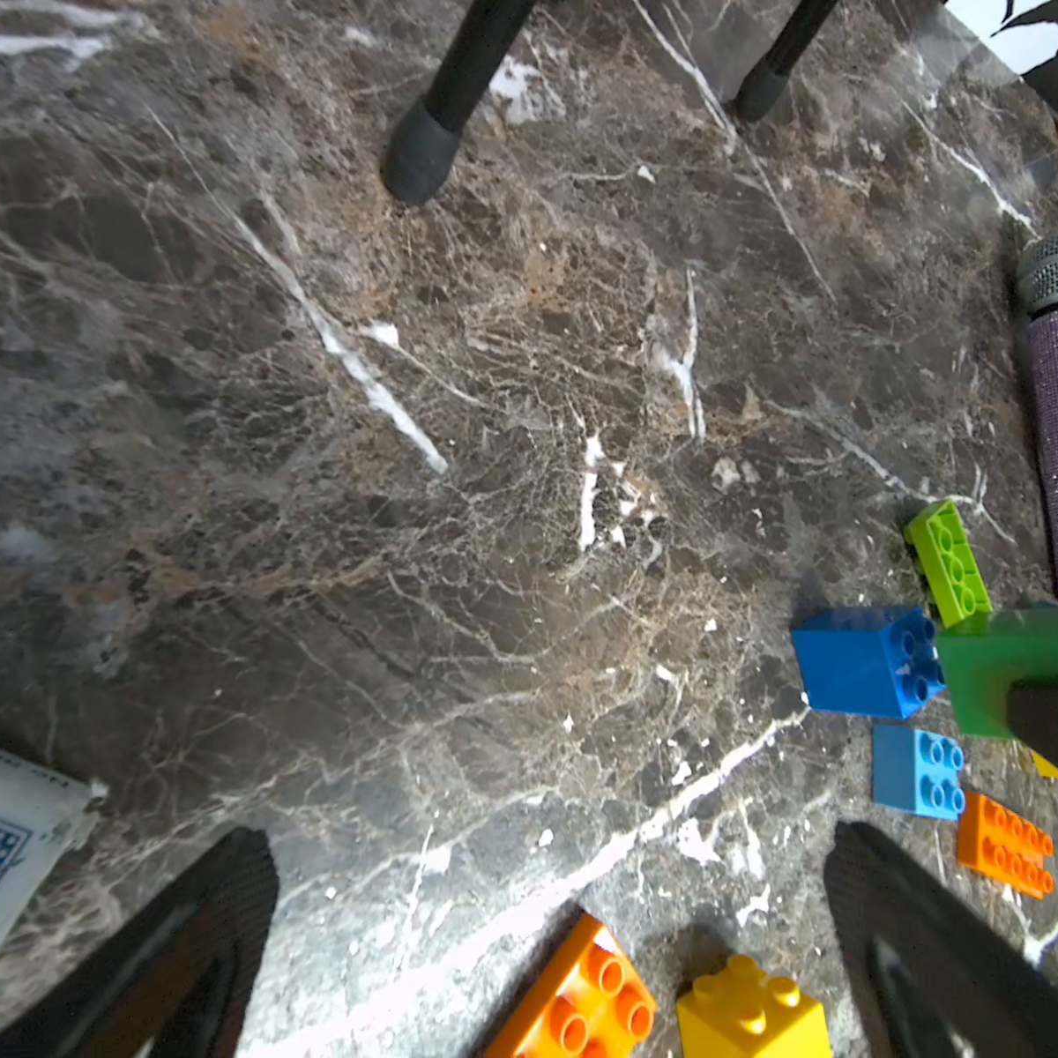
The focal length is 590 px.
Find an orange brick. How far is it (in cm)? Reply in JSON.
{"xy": [1006, 846], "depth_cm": 29.2}
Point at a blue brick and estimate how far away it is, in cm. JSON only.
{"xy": [918, 762], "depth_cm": 24.9}
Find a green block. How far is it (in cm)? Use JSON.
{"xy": [935, 531], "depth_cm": 30.4}
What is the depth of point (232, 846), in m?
0.088
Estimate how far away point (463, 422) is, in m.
0.186
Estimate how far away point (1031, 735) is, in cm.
17.9
